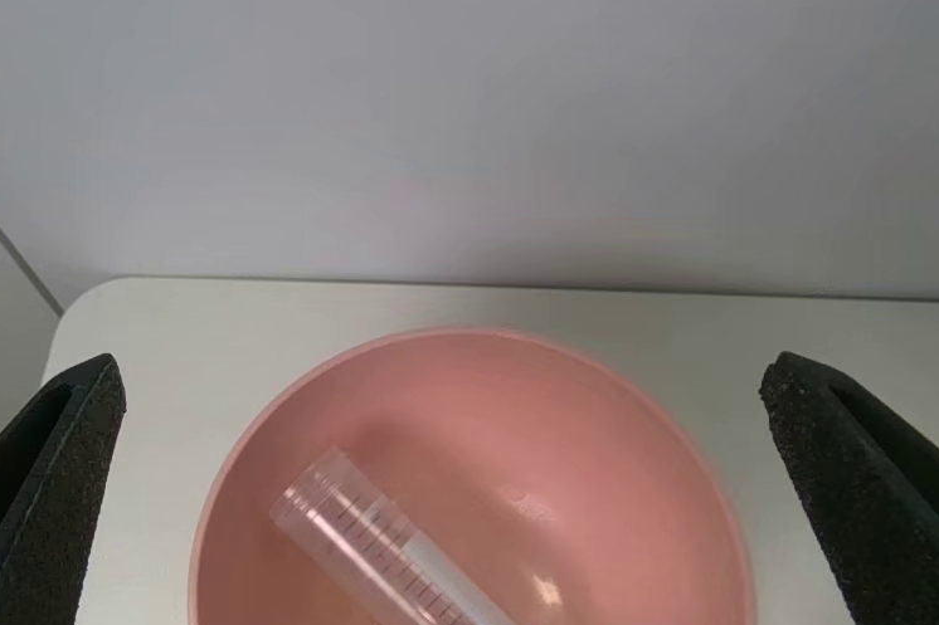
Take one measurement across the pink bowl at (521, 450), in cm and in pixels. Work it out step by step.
Physical span ≈ 14.9 cm
Edge pixels: (190, 584), (750, 584)
Span in the image = 750 - 190 = 560 px
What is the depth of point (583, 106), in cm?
24.6
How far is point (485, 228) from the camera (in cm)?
30.4
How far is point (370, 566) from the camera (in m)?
0.25
